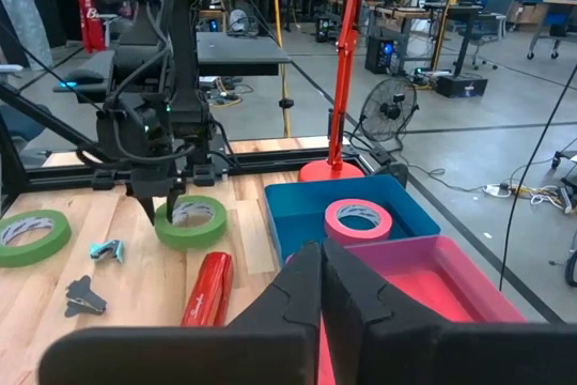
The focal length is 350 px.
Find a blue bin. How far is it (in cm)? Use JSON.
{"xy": [298, 201], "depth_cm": 65.2}
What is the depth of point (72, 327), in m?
0.44
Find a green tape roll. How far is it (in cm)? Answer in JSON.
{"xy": [6, 256], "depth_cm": 51.7}
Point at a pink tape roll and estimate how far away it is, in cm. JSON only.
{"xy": [346, 208], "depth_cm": 64.7}
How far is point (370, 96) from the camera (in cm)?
270.1
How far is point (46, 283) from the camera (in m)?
0.50
